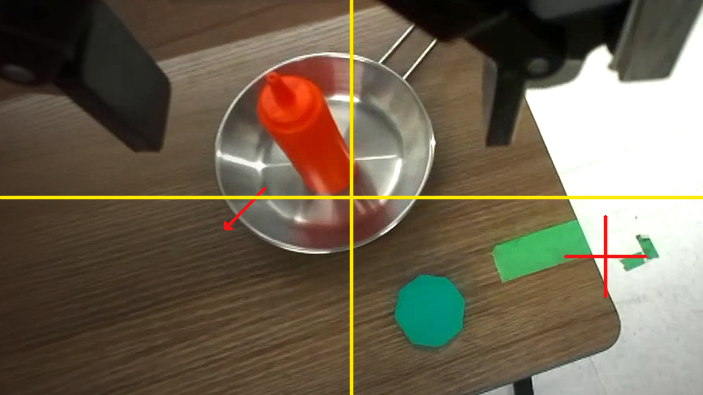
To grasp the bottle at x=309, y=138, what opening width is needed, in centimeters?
3.3 cm.

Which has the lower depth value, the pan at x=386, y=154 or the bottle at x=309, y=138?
The bottle.

